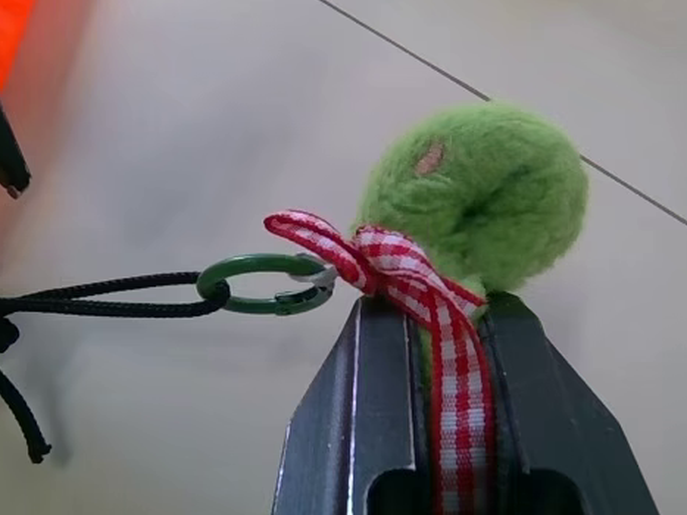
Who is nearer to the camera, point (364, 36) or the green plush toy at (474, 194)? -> green plush toy at (474, 194)
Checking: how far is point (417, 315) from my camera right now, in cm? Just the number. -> 7.5
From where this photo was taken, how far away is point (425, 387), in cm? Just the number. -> 6.8
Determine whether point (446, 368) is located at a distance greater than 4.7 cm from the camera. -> Yes
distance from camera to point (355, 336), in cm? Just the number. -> 7.3
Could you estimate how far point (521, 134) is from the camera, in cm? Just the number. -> 8.5
